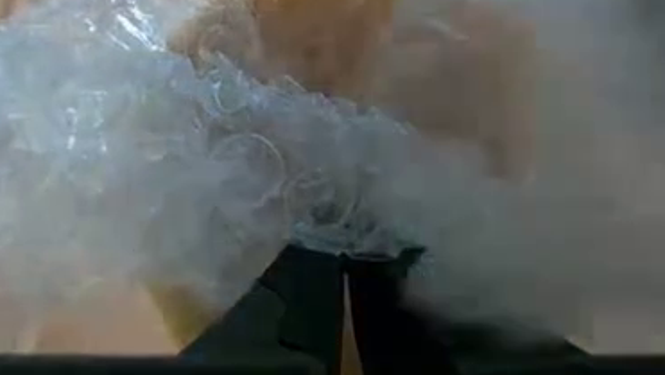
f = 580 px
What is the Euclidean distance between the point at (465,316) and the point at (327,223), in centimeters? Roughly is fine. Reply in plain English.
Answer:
distance from the point at (465,316) to the point at (327,223) is roughly 3cm
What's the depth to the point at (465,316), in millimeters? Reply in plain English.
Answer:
In this image, the depth of the point at (465,316) is roughly 69mm.
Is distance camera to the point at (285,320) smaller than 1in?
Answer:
No
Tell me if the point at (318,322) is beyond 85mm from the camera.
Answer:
No
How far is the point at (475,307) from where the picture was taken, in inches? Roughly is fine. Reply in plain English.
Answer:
Relative to the camera, the point at (475,307) sits at a depth of 3in.
